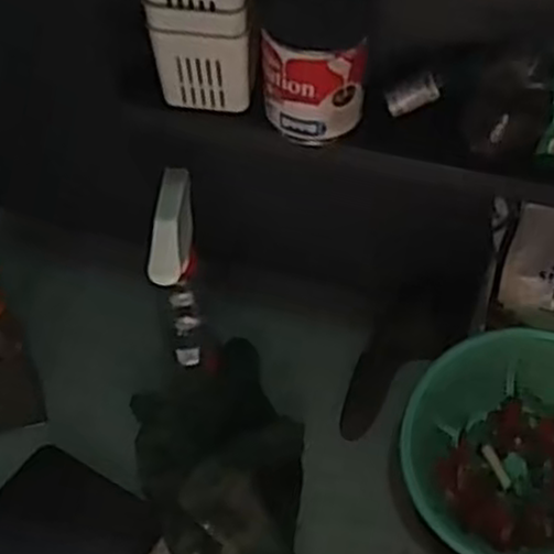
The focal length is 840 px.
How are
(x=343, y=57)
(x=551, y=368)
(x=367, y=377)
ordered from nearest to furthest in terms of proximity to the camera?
(x=343, y=57)
(x=551, y=368)
(x=367, y=377)

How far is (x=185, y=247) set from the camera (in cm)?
62.0

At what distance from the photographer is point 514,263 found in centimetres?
69.2

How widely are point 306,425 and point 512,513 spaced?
19.8 centimetres

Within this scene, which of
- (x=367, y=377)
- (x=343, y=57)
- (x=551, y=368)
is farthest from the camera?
(x=367, y=377)

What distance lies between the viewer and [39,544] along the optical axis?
659 millimetres

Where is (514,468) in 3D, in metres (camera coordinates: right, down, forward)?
(0.199, 0.160, 0.675)

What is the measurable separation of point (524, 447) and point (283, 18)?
388mm

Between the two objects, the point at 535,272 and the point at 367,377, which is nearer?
the point at 535,272

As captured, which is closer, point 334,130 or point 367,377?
point 334,130

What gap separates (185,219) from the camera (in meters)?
0.628

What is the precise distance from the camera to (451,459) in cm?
68.1

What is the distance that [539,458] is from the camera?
2.222ft

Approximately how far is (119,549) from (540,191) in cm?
44.6

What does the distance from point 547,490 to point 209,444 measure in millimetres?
281

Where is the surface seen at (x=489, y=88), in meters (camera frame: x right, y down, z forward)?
(0.147, -0.129, 0.578)

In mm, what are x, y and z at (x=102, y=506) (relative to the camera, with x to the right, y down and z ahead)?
(-141, 186, 679)

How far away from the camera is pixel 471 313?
744 millimetres

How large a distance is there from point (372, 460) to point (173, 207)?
0.957 ft

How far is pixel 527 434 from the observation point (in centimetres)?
68.4

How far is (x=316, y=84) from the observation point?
0.574m

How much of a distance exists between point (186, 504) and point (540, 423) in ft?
0.987
